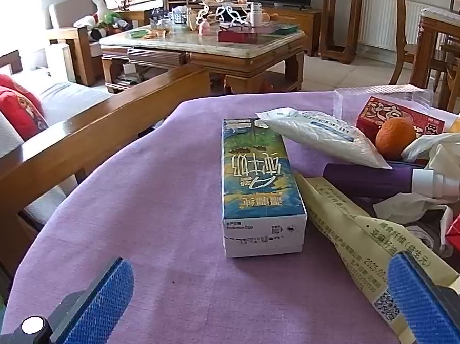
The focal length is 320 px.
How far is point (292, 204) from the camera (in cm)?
19.0
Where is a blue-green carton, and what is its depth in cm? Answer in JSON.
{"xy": [258, 191], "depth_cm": 19.9}
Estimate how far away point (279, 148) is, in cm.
23.6
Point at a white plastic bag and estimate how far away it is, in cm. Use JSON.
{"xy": [330, 135], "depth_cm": 24.0}
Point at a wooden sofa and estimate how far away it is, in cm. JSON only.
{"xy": [27, 145], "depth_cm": 64.5}
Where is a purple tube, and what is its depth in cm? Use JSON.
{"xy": [371, 178], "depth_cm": 22.0}
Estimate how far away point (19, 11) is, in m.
2.14
